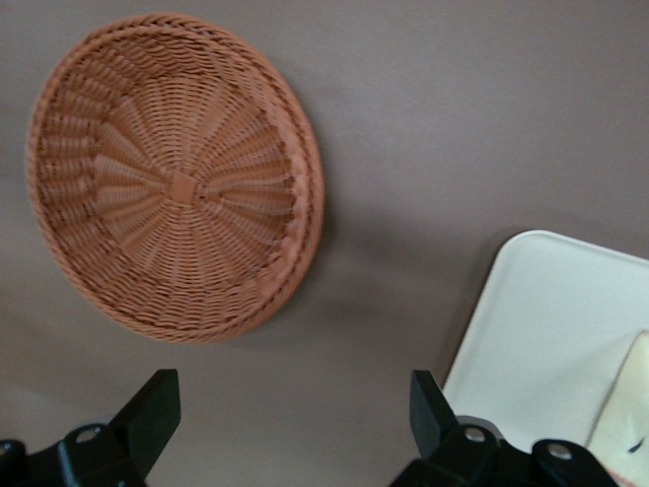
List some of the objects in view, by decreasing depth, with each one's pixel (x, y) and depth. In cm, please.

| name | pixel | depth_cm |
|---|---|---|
| brown wicker basket | [175, 179] | 39.0 |
| white plastic tray | [555, 320] | 36.7 |

